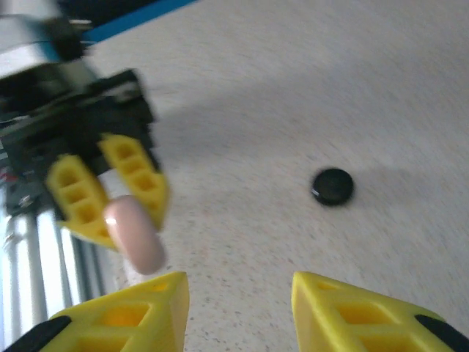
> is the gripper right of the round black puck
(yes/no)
No
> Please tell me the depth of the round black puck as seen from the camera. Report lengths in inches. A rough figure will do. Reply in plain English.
I'd say 13 in.
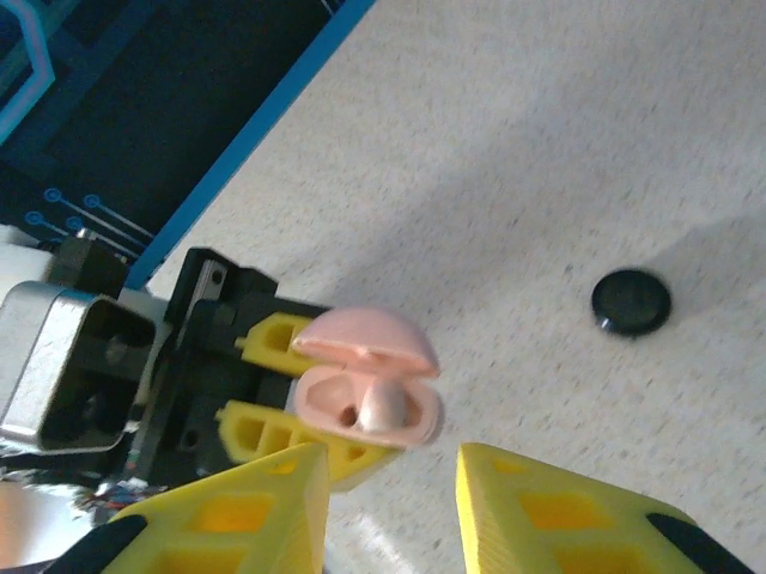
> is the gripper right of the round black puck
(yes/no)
No
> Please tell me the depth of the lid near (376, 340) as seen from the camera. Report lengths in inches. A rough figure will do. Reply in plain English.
I'd say 5 in.
